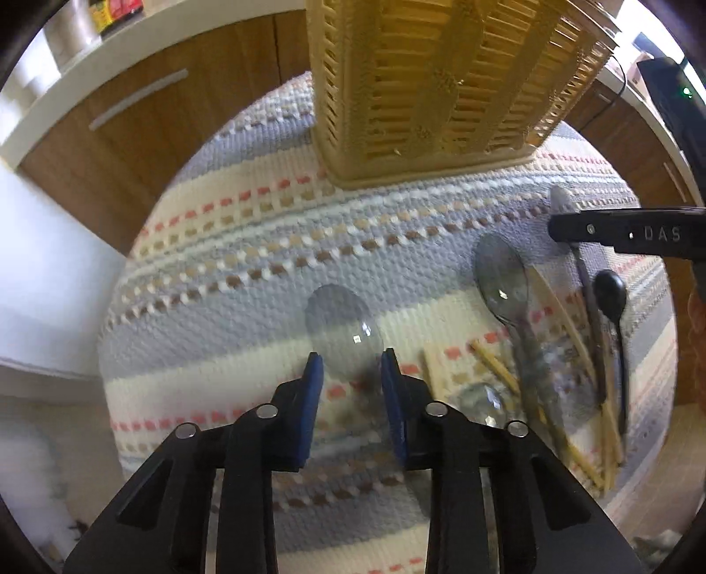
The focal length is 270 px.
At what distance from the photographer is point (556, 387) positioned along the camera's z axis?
0.130 meters

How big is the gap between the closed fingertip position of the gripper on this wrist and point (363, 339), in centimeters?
1.4

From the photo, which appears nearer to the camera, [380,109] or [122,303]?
[380,109]

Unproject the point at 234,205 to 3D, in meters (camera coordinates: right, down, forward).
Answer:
(-0.073, -0.055, 0.151)

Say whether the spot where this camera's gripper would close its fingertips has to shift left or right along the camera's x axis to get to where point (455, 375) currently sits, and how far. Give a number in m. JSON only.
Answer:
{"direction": "right", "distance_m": 0.054}

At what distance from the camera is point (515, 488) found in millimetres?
48

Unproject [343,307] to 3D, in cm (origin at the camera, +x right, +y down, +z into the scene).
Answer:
(-0.5, 0.7, 13.8)

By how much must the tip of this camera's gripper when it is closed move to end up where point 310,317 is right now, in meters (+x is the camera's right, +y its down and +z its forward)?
(-0.021, -0.023, 0.005)

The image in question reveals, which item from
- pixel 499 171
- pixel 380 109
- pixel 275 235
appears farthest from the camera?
pixel 499 171

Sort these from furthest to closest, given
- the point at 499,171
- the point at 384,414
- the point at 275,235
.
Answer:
the point at 499,171, the point at 275,235, the point at 384,414

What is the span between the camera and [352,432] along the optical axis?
0.122m

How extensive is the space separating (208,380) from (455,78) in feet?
0.628

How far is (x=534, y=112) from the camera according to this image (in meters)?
0.114

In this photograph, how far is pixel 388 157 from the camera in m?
0.139

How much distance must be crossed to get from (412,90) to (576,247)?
0.167m

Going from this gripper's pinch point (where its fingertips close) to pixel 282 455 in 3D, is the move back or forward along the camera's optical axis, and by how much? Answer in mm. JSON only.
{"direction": "back", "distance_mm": 65}

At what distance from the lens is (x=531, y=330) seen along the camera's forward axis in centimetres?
13.9

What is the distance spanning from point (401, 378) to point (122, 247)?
56.7 cm

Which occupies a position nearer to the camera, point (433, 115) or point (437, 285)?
point (433, 115)

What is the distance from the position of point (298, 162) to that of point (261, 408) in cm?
14.8

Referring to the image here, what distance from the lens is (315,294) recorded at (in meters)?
0.139

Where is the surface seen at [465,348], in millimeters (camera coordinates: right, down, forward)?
(60, 29, 135)

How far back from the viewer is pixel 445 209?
0.156 meters

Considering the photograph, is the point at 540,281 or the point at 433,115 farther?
the point at 540,281

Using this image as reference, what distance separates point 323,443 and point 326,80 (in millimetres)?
173

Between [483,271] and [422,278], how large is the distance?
3.9 centimetres

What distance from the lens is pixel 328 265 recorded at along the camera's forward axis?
0.471 feet
